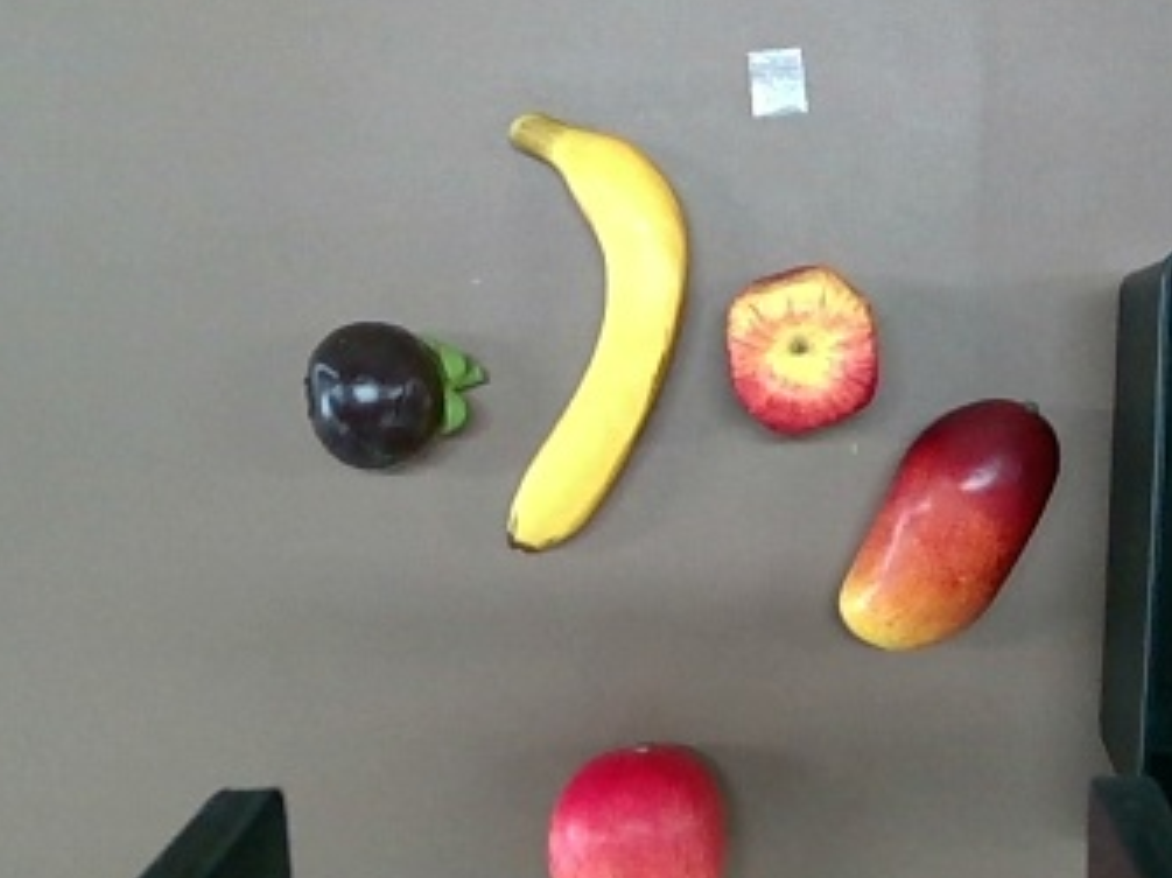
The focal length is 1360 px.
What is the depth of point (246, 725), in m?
0.611
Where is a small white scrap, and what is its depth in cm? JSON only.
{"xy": [778, 68], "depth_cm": 60.9}
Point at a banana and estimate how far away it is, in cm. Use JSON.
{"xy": [620, 190], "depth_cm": 58.3}
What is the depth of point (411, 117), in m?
0.608
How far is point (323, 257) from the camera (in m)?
0.608
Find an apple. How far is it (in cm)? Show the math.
Location: (799, 323)
Opposite edges: (787, 270), (818, 427)
Size in the image = √((818 − 787)² + (427 − 270)²) = 160 px
Actual size ≈ 6.6 cm
Depth = focal length × actual size / size in the image = 1360 × 6.6 / 160 = 56.1 cm
